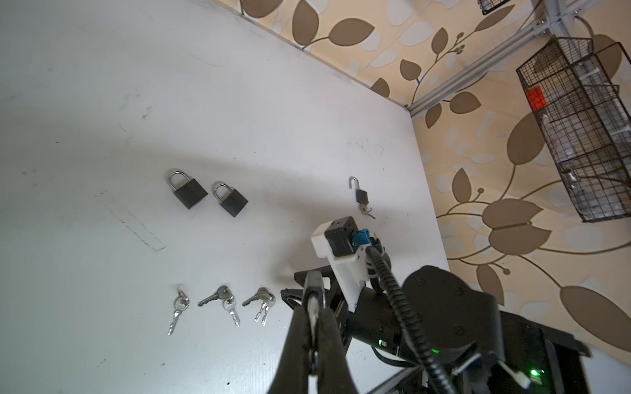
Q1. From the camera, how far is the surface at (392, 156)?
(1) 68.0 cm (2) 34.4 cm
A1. 1

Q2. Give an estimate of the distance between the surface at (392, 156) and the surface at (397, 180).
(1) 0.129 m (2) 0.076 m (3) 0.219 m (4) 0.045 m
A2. 2

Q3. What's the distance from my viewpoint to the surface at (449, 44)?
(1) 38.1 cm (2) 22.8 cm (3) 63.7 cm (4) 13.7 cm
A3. 3

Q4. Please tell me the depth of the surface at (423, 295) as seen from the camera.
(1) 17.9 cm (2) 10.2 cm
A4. 1

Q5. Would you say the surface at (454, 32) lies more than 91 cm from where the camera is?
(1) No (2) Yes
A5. 1

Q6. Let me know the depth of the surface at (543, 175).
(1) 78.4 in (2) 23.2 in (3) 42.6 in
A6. 2

